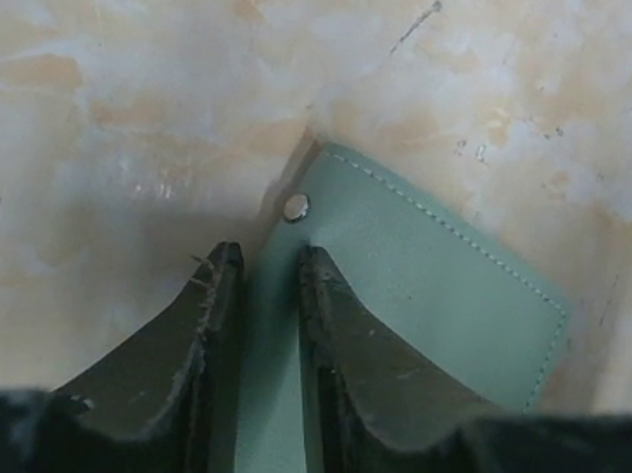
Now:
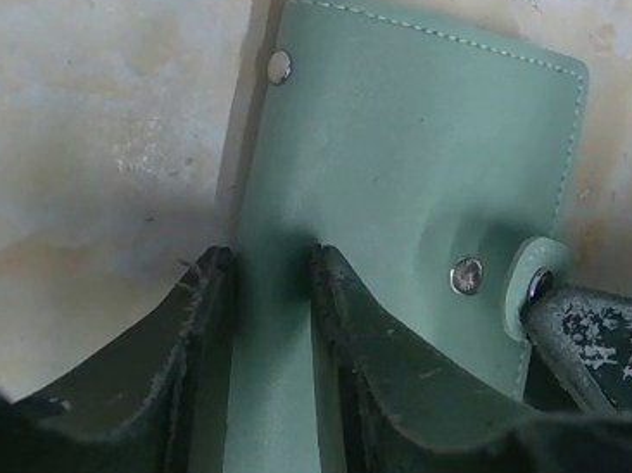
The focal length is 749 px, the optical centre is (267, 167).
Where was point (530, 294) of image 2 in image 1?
out of view
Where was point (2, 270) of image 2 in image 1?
out of view
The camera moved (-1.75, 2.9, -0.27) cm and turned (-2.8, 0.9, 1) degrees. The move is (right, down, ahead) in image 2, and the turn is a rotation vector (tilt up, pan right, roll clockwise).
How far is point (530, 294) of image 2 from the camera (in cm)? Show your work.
Match in image 1: out of view, so can't triangulate
Estimated depth ≈ 15.3 cm
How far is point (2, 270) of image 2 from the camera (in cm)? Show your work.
Match in image 1: out of view, so can't triangulate
Estimated depth ≈ 13.2 cm
